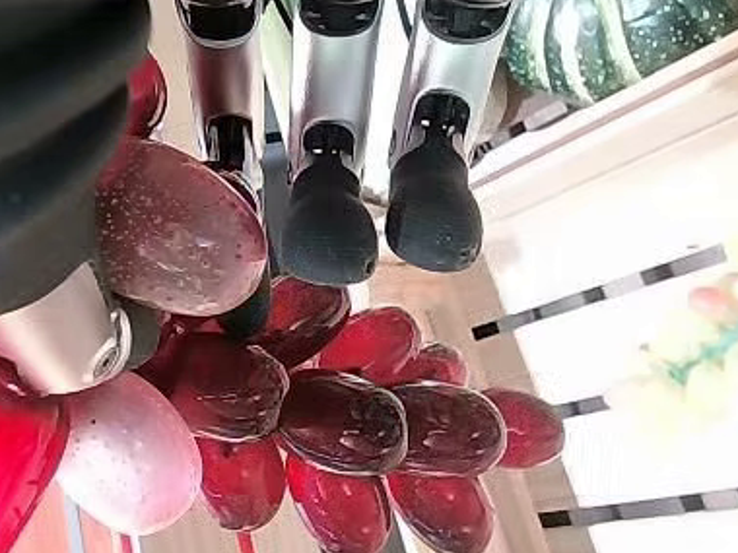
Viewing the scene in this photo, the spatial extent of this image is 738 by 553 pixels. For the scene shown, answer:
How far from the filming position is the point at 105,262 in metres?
0.09

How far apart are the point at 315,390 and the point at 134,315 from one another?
0.04 metres

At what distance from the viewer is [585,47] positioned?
1.214ft

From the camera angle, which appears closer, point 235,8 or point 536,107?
point 235,8

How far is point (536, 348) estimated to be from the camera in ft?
1.59

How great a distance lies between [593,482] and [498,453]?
14.97 inches

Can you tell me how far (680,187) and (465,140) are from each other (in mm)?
341

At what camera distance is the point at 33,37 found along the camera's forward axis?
2.06 inches

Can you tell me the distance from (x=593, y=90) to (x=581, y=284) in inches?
5.65

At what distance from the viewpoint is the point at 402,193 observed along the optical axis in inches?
5.20

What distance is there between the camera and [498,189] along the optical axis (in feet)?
1.24

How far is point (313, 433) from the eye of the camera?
117mm

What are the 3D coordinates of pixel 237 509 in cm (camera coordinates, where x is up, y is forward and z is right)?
(-4.7, 11.9, -2.6)

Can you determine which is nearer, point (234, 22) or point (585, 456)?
point (234, 22)

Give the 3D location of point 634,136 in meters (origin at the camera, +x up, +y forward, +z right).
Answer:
(0.074, 0.358, 0.140)

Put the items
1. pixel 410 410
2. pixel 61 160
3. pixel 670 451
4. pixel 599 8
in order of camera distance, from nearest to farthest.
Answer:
1. pixel 61 160
2. pixel 410 410
3. pixel 599 8
4. pixel 670 451

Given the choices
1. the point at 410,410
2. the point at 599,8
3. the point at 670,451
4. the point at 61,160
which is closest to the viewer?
the point at 61,160

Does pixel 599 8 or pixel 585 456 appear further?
pixel 585 456

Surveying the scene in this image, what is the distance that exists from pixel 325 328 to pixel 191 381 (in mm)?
33

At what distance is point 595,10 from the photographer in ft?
1.18

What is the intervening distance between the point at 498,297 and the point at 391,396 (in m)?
0.39

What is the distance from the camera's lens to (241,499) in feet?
0.39

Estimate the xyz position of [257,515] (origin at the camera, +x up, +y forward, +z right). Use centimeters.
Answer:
(-4.9, 12.1, -2.3)
